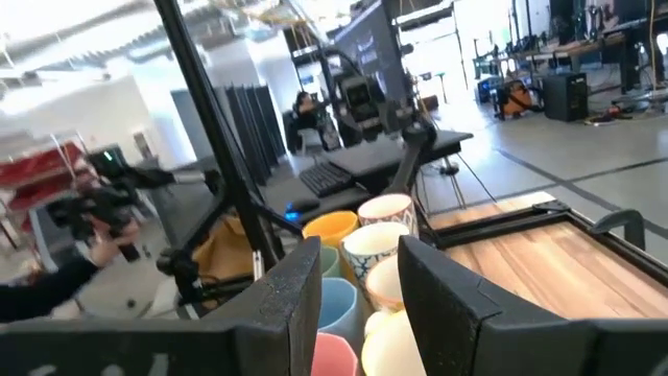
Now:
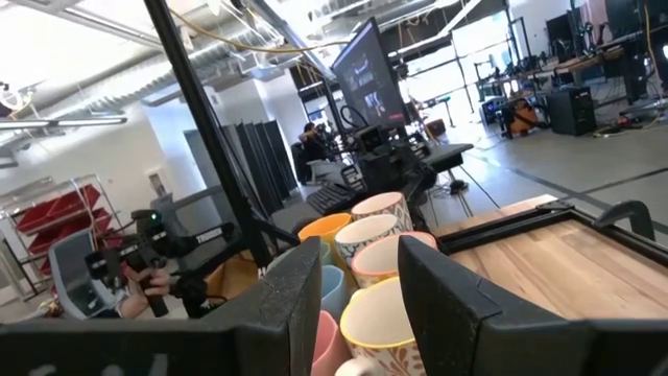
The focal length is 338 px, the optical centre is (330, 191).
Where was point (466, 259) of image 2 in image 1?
[460, 255]
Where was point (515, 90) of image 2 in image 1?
[511, 70]
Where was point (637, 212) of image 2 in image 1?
[631, 221]
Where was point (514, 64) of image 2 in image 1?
[513, 43]
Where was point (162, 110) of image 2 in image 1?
[148, 68]
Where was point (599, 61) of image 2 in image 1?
[599, 46]
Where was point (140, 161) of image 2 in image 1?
[124, 120]
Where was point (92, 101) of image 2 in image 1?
[73, 54]
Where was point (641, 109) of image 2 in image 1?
[633, 99]
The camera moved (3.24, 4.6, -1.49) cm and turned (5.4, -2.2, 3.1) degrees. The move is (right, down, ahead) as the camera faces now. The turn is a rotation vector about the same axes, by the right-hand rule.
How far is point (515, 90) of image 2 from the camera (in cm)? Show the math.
Match in image 1: (511, 70)
Lens distortion: small
Corrected for the turn = (511, 70) rotated by (-5.4, 2.2, -3.1) degrees = (516, 93)
Disparity in y = 93 - 90 = 3 px, too small to triangulate
Depth by eye: about 540.4 cm
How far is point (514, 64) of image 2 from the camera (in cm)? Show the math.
Match in image 1: (513, 43)
Lens distortion: small
Corrected for the turn = (513, 43) rotated by (-5.4, 2.2, -3.1) degrees = (516, 67)
Disparity in y = 67 - 64 = 3 px, too small to triangulate
Depth by eye: about 526.9 cm
